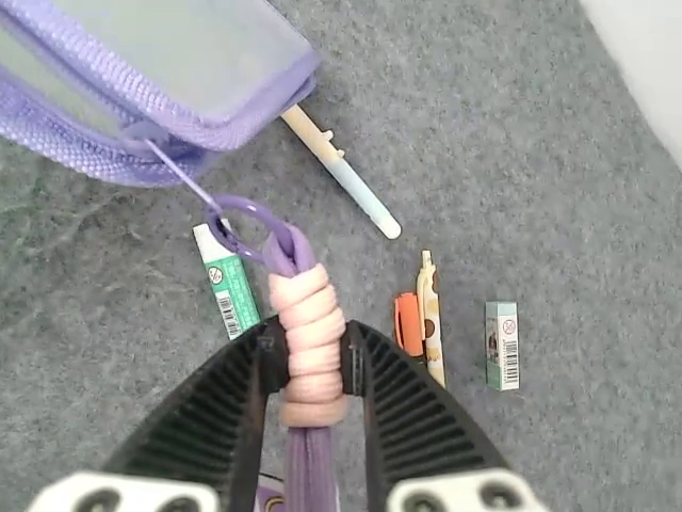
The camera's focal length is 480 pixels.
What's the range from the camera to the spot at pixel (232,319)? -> 10.4 inches.
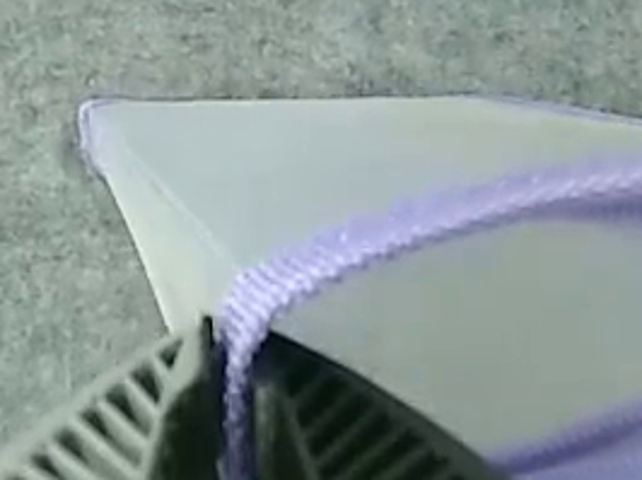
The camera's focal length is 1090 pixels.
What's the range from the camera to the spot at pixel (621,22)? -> 14.2 inches.
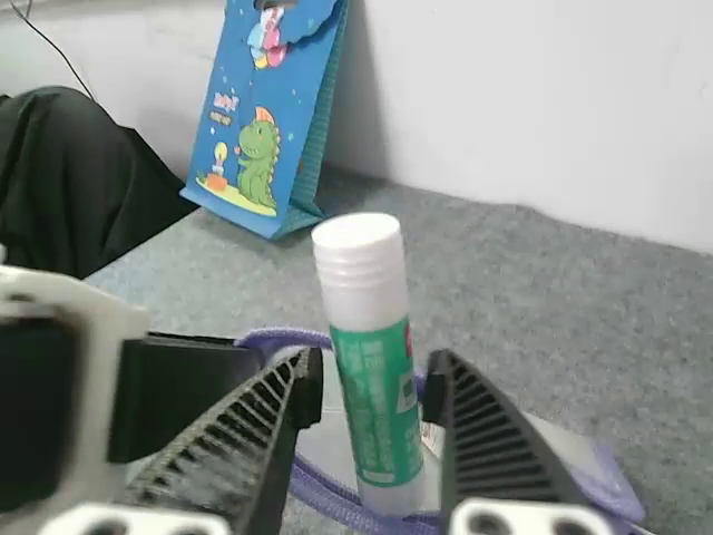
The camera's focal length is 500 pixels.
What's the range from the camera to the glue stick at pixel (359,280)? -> 4.4 inches.
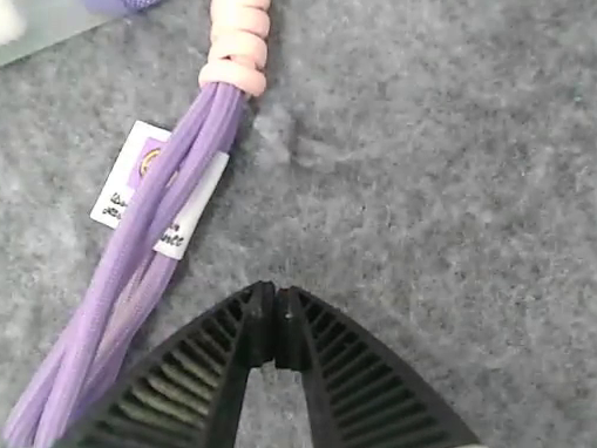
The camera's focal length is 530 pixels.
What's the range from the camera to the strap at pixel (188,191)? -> 5.2 inches.
